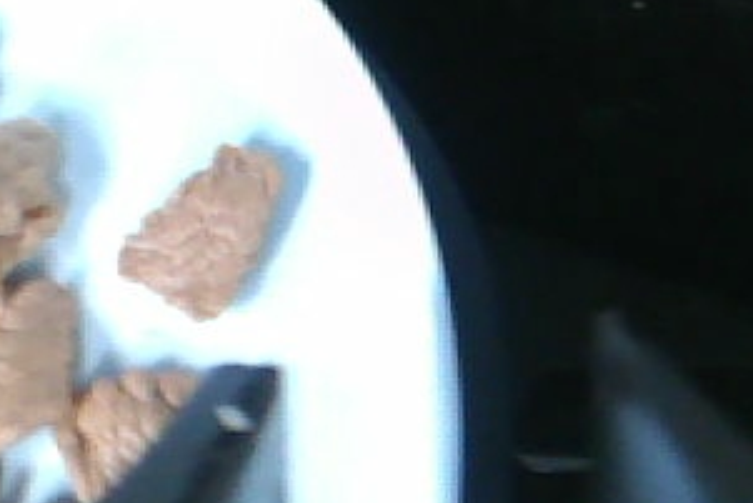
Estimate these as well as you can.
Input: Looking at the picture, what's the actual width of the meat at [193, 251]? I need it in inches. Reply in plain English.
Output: About 0.6 inches, judging by the image.
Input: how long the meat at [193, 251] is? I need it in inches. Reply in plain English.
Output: Roughly 0.9 inches.
